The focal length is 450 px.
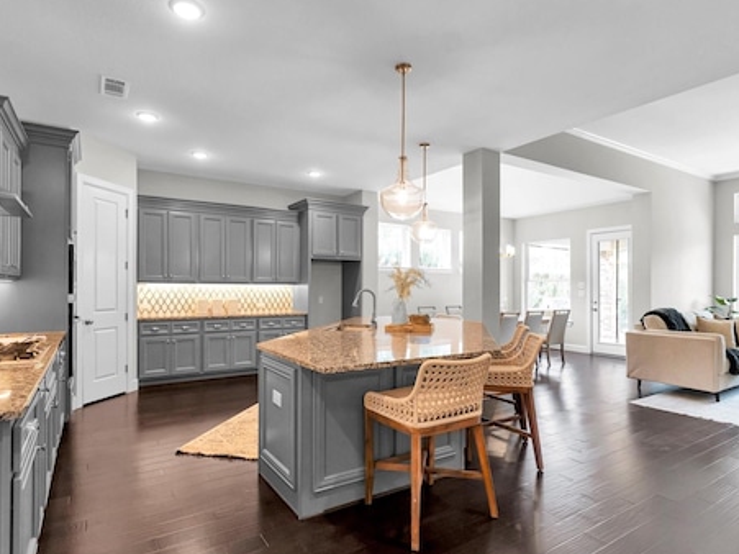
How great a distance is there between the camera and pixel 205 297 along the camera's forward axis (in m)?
6.51

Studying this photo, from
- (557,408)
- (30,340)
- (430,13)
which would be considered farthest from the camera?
(557,408)

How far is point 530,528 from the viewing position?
2.40 m

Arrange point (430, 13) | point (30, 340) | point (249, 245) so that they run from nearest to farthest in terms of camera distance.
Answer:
1. point (430, 13)
2. point (30, 340)
3. point (249, 245)

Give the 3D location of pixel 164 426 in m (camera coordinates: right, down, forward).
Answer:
(-1.85, 1.35, 4.04)

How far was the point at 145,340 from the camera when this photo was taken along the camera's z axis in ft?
18.3

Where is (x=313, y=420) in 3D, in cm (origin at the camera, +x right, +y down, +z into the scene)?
(-31, 79, 249)

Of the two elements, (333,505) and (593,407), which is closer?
(333,505)

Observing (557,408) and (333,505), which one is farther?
(557,408)

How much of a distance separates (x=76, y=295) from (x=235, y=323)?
213 cm

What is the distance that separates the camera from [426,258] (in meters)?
9.20

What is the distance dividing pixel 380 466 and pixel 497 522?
69cm

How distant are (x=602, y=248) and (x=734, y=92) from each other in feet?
15.9

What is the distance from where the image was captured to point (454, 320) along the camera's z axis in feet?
16.1

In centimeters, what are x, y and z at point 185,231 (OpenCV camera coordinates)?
(-246, -60, 597)

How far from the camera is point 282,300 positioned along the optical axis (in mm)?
7216

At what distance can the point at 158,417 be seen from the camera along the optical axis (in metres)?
4.34

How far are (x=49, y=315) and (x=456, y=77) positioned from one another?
12.8 feet

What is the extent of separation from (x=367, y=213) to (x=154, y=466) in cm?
496

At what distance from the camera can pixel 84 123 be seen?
13.9 ft

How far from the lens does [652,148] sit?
20.6 feet

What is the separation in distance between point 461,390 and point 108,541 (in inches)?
76.4

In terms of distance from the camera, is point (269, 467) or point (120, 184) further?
point (120, 184)
